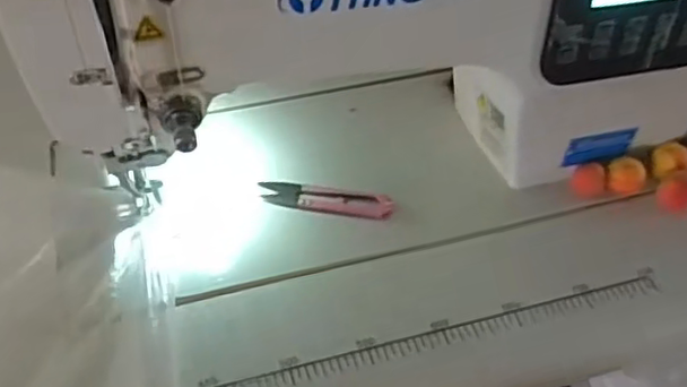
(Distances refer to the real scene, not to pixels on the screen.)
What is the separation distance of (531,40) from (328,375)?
9.40 inches

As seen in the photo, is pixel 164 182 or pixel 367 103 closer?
pixel 164 182

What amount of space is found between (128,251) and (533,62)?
0.963 feet

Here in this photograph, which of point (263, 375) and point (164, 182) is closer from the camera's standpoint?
point (263, 375)

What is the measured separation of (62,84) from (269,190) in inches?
7.48

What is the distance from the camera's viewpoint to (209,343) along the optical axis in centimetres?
44.9

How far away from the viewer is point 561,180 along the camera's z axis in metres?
0.54

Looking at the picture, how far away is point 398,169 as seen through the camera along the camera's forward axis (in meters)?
0.60

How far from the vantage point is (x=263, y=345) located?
0.45 m

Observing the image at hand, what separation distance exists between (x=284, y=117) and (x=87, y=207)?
0.18 metres

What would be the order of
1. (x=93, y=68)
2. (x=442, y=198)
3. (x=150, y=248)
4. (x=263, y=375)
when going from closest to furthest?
(x=93, y=68)
(x=263, y=375)
(x=150, y=248)
(x=442, y=198)

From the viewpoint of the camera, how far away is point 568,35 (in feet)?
1.42

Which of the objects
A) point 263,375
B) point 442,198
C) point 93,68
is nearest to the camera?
point 93,68

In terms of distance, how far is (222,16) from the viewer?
38.5 centimetres

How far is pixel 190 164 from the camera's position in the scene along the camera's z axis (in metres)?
0.56

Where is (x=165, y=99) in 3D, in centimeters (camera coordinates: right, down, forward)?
(-10.2, -5.4, 40.7)

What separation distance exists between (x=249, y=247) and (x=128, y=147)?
117mm

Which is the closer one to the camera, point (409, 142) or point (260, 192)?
point (260, 192)

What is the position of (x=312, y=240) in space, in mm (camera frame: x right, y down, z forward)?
(-22, 34, 513)

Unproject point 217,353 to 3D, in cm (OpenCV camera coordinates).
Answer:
(-7.9, 10.0, 44.6)

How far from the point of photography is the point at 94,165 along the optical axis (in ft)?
1.71

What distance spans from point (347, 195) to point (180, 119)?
16.0 cm

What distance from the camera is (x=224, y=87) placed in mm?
424
